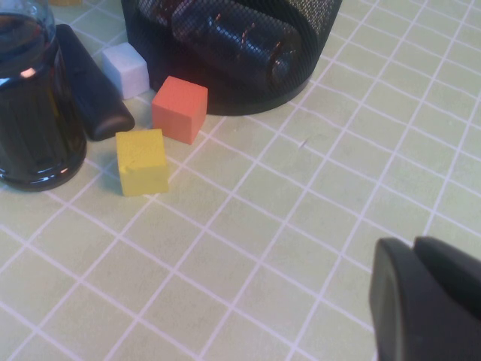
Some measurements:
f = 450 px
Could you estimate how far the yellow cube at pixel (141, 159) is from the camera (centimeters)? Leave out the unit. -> 33.8
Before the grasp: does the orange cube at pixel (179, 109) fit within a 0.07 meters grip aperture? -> Yes.
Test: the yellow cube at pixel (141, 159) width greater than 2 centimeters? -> Yes.
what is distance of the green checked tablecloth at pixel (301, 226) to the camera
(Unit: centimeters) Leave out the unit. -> 36.0
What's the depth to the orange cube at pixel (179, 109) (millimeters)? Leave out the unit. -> 373
